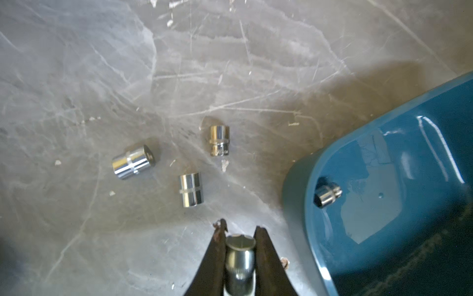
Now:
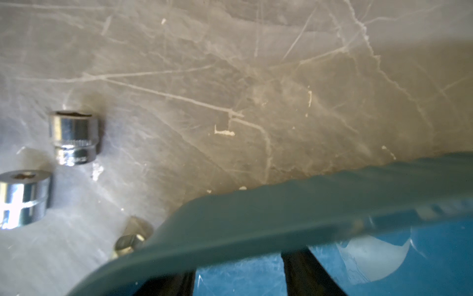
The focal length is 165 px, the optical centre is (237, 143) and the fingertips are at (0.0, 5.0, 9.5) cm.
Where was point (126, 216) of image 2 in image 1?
[247, 192]
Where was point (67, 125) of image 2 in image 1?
[219, 130]
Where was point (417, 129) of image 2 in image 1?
[382, 103]
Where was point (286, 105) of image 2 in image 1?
[320, 103]
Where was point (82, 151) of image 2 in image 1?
[226, 146]
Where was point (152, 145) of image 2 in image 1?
[256, 140]
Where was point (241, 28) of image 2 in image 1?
[288, 70]
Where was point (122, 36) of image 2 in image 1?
[229, 83]
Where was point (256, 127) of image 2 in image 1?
[309, 117]
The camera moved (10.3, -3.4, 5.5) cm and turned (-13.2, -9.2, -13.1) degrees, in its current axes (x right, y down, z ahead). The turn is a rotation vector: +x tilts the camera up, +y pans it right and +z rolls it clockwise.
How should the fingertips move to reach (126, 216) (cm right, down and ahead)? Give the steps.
Match in image 1: (247, 192)
Lens distortion: small
Without the rotation = (247, 192) rotated by (13.2, 9.2, 13.1) degrees = (266, 157)
Shift in x = 266 - 126 = 140 px
Pixels from centre = 266 - 237 = 29 px
Depth = (focal length * move right - pixels from centre * move ahead) / shift = (165 * 10.3 - 29 * 5.5) / 140 = (1699.5 - 159.5) / 140 = 1540 / 140 = 11.0 cm
Right of the camera ~ -7.4 cm
Down from the camera ~ 4.6 cm
From the fingertips = (right, down, depth) - fingertips = (-7.4, 4.6, 11.0) - (0.0, 5.0, 9.5) = (-7.4, -0.4, 1.5) cm
Between the fingers? no
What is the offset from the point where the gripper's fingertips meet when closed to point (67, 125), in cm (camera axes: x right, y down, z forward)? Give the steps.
Match in image 1: (219, 130)
Lens distortion: small
Without the rotation = (219, 130) rotated by (13.2, 9.2, 13.1) degrees = (253, 90)
Shift in x = 253 - 67 = 186 px
Pixels from centre = 253 - 237 = 16 px
Depth = (focal length * move right - pixels from centre * move ahead) / shift = (165 * 10.3 - 16 * 5.5) / 186 = (1699.5 - 88) / 186 = 1611.5 / 186 = 8.7 cm
Right of the camera = (x - centre x) * depth / focal length = (67 - 237) * 8.7 / 165 = -9.0 cm
Down from the camera = (y - centre y) * depth / focal length = (125 - 143) * 8.7 / 165 = -0.9 cm
From the fingertips = (right, down, depth) - fingertips = (-9.0, -0.9, 8.7) - (0.0, 5.0, 9.5) = (-9.0, -5.9, -0.8) cm
Between the fingers? no
